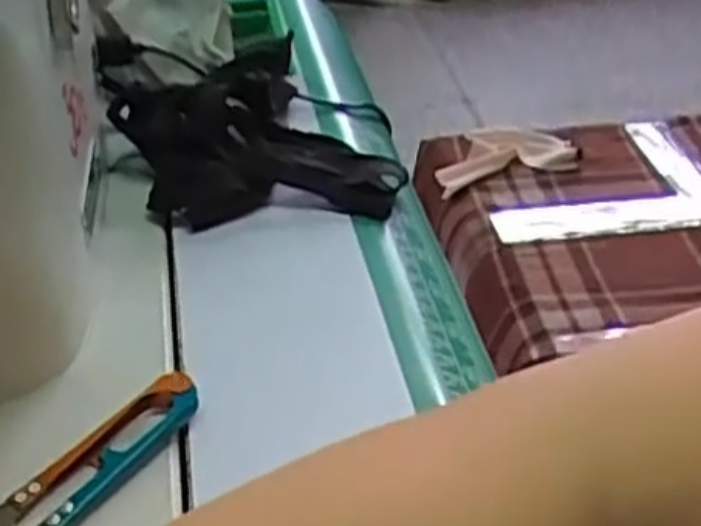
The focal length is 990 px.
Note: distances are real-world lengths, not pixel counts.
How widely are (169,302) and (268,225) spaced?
55 millimetres

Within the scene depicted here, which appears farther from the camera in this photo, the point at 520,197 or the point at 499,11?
the point at 499,11

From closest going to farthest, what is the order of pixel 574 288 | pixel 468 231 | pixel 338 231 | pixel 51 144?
pixel 51 144 → pixel 338 231 → pixel 574 288 → pixel 468 231

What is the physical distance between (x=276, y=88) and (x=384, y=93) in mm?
1505

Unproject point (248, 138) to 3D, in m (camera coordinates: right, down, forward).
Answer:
(-0.046, -0.057, 0.449)

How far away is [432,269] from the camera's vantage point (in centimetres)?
41.2

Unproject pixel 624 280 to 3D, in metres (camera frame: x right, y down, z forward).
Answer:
(0.226, 0.015, 0.827)

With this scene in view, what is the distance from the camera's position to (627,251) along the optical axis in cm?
86.4

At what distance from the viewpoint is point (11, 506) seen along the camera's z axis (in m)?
0.30

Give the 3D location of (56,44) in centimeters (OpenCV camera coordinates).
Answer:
(-10.2, -7.6, 34.0)

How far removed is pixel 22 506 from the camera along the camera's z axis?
29.5 centimetres

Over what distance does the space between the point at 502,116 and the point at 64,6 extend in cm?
187.6

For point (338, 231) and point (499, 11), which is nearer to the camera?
point (338, 231)

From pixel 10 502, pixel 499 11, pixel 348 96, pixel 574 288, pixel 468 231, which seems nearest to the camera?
pixel 10 502

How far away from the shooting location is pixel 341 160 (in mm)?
436

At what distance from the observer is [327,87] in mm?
522

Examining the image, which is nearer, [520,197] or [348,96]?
[348,96]

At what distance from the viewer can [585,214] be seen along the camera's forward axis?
92.6cm

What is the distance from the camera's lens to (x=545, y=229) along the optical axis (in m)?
0.92

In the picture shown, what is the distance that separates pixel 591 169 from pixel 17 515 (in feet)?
2.52

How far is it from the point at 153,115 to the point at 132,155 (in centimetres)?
4.1

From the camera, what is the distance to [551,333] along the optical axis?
2.571 feet

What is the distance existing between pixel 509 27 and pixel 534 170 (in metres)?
0.91
